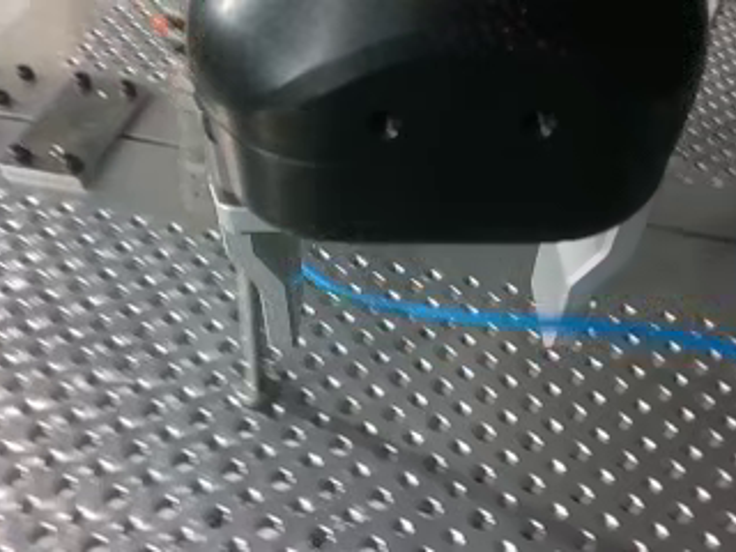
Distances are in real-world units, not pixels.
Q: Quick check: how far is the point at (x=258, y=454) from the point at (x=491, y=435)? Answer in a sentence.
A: distance from the point at (x=258, y=454) to the point at (x=491, y=435) is roughly 10.0 centimeters
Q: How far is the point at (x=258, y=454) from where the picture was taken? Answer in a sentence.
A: Along the camera's viewing axis, the point at (x=258, y=454) is 28.7 centimeters out.
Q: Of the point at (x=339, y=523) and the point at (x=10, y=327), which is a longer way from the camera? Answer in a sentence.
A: When the point at (x=339, y=523) and the point at (x=10, y=327) are compared by camera distance, the farther is the point at (x=10, y=327).
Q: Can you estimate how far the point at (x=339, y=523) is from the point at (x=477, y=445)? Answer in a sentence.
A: The real-world distance between the point at (x=477, y=445) and the point at (x=339, y=523) is approximately 6.8 centimeters.
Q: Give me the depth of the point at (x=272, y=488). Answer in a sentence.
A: The estimated depth of the point at (x=272, y=488) from the camera is 27.6 centimeters.
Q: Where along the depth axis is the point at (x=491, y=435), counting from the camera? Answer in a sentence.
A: Along the camera's viewing axis, the point at (x=491, y=435) is 30.2 centimeters out.
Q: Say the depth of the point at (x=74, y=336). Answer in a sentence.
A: Relative to the camera, the point at (x=74, y=336) sits at a depth of 32.3 centimeters.
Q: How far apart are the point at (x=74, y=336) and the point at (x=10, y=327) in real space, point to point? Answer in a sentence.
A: The actual distance between the point at (x=74, y=336) and the point at (x=10, y=327) is close to 2.8 centimeters.
